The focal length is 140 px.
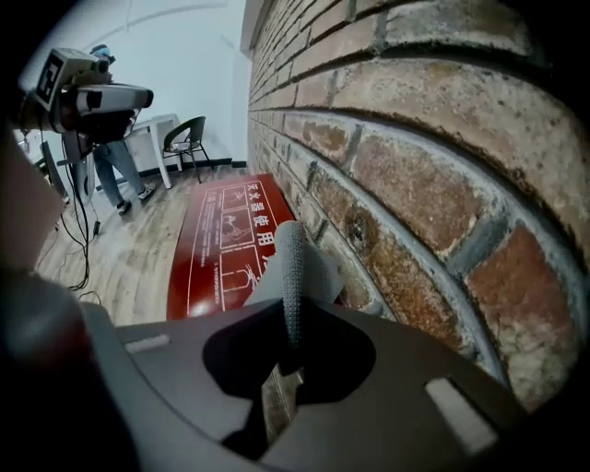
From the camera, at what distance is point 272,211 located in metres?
0.237

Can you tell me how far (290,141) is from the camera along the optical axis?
253 millimetres

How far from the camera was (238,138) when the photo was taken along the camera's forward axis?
1.505 metres

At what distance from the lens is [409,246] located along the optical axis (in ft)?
0.266

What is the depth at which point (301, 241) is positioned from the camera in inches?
4.38

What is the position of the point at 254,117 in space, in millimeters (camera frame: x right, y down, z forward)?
(-248, -721, 723)

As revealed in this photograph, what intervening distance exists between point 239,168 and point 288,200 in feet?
5.903

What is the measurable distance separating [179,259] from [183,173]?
2.056 meters

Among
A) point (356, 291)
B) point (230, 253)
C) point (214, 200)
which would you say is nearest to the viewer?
point (356, 291)

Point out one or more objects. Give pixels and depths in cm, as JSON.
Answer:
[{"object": "cloth", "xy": [319, 273], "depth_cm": 11.5}]

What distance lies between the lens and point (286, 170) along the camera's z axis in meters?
0.298

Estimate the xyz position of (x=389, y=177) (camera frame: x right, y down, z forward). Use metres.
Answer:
(0.071, -0.040, 0.089)

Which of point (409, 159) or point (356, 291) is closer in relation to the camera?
point (409, 159)

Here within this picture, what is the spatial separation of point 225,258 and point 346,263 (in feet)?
0.482

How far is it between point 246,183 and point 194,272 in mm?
224

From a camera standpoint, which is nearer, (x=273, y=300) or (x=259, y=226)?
(x=273, y=300)

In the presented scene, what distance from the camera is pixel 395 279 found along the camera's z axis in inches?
3.68

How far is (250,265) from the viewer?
0.161 m
